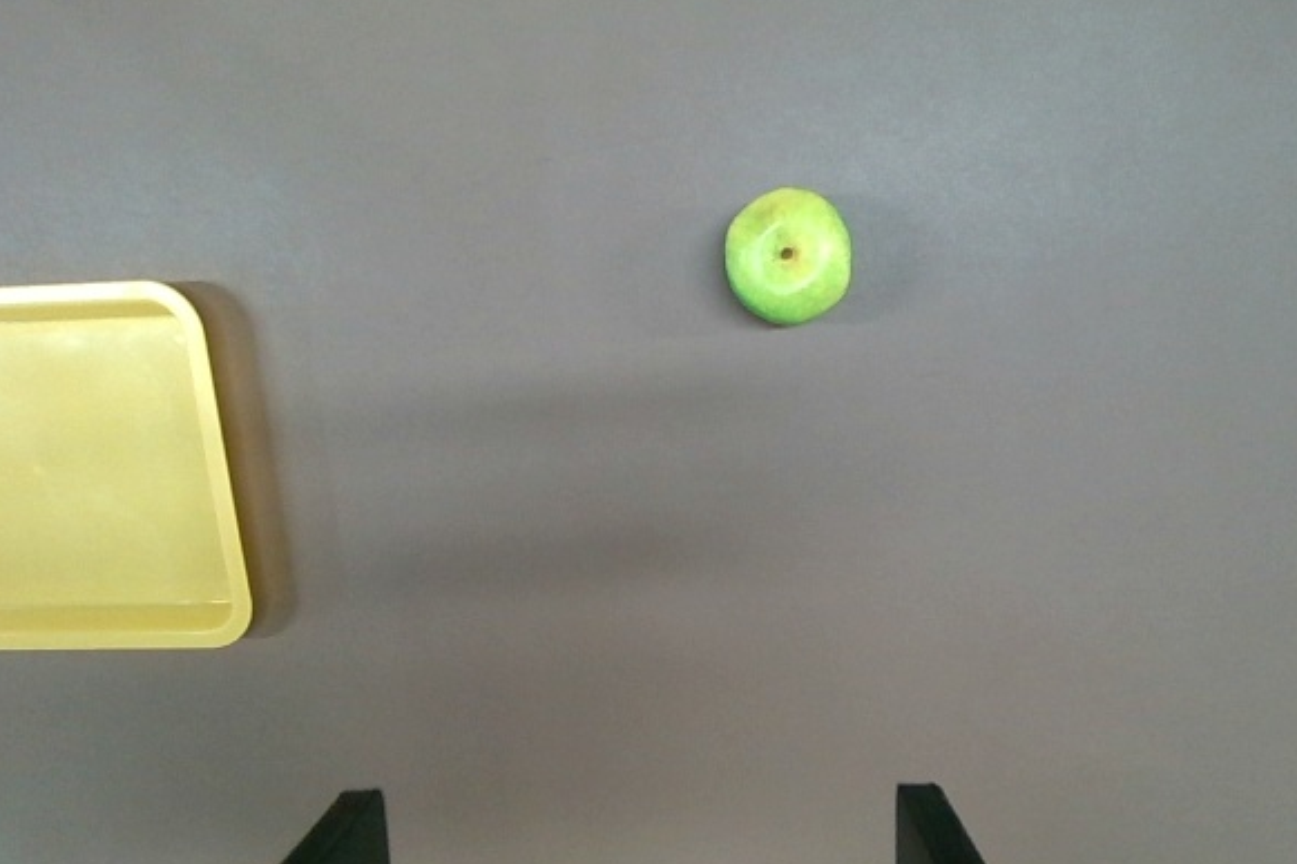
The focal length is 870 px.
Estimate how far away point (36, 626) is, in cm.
64.5
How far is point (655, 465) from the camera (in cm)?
60.0
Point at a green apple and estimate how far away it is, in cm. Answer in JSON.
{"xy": [786, 244], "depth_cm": 49.9}
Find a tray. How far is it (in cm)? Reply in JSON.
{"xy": [110, 545], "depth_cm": 64.4}
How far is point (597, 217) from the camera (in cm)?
56.2
